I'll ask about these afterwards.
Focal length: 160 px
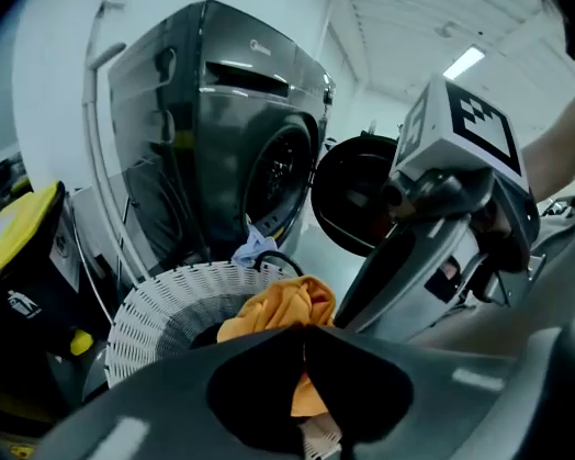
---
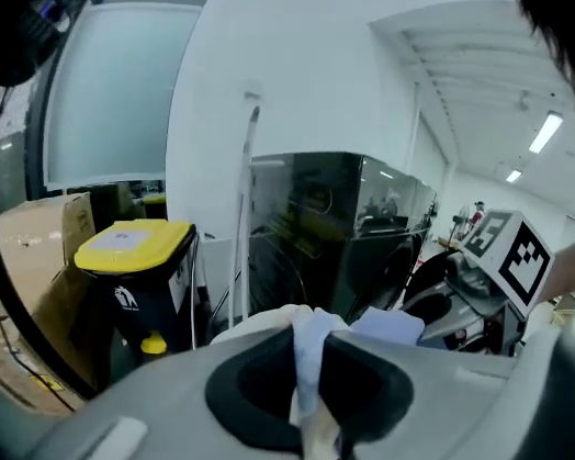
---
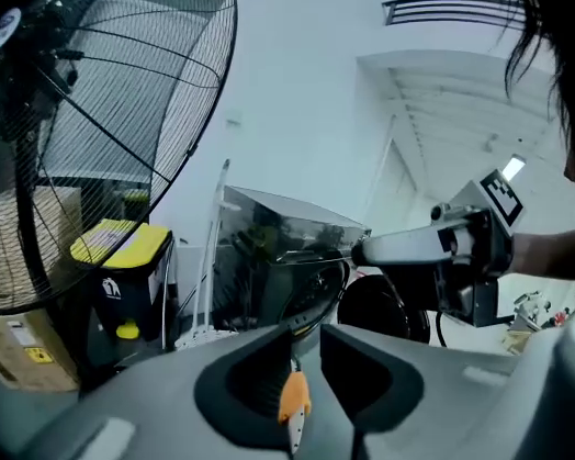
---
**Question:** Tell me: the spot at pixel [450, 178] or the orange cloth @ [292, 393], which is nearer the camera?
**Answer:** The orange cloth @ [292, 393].

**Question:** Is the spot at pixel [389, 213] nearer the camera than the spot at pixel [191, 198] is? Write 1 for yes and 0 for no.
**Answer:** 0

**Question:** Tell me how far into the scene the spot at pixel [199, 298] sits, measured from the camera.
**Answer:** 25.3 inches.

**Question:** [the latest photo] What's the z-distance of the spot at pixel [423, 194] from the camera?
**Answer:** 172.0 inches.

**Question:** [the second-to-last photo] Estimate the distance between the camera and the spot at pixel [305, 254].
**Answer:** 13.8 inches.

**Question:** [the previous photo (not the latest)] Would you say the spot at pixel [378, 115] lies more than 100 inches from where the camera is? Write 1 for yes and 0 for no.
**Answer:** 0

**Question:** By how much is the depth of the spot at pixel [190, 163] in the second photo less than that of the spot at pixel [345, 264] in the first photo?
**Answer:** 12.4 inches.

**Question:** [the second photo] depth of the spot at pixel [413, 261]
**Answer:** 21.5 inches.

